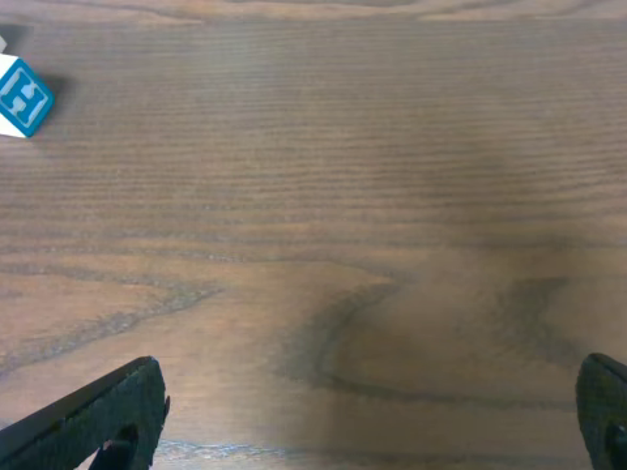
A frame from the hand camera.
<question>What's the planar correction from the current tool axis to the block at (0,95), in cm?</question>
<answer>17.8 cm left, then 4.7 cm up</answer>
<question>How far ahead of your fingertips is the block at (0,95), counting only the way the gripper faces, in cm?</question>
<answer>14.0 cm</answer>
